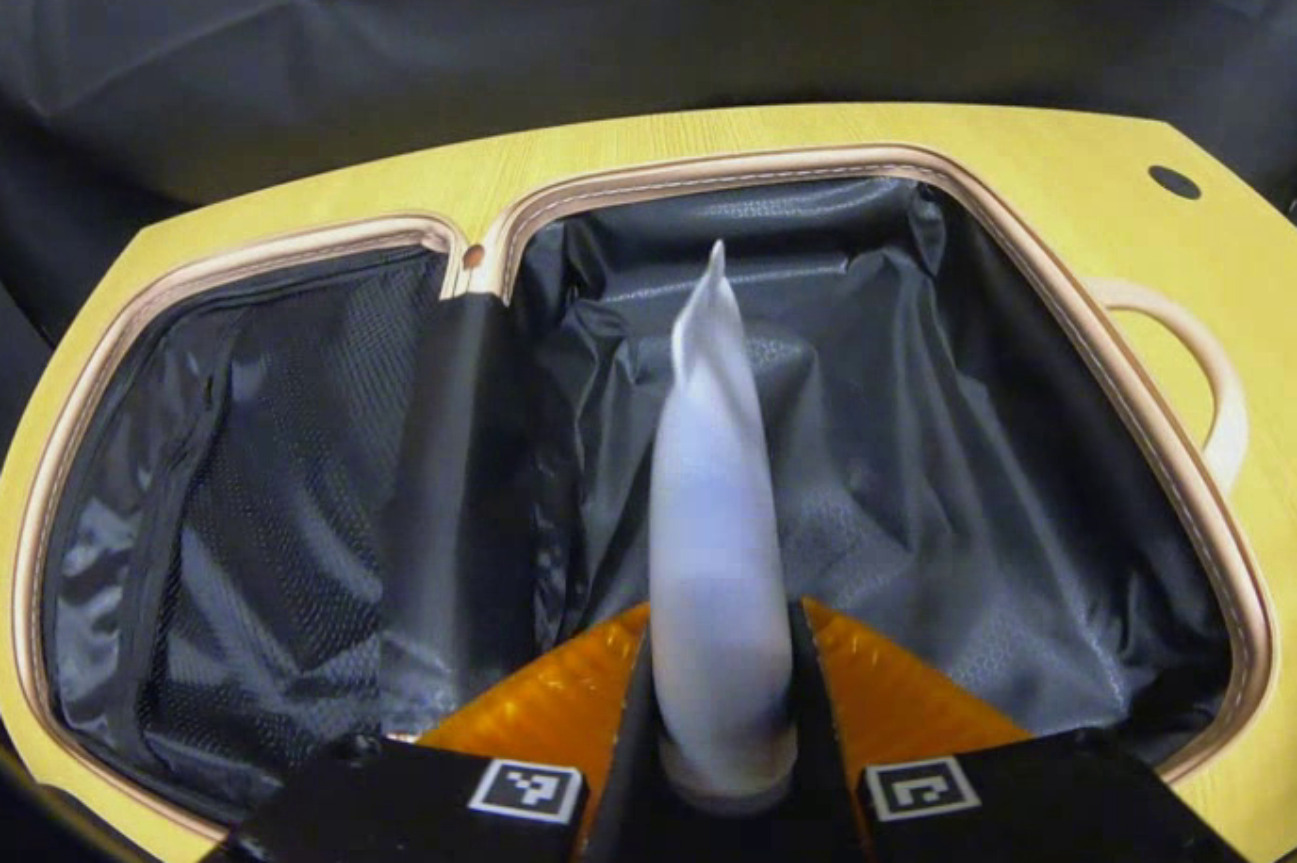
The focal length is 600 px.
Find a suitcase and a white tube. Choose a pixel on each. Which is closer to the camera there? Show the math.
Suitcase: at (1116, 294), depth ≈ 30.6 cm
White tube: at (717, 522), depth ≈ 13.3 cm
Depths: 13.3 < 30.6
Answer: white tube
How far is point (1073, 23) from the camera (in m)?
0.39
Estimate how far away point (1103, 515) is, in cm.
16.9
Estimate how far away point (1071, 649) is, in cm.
16.1
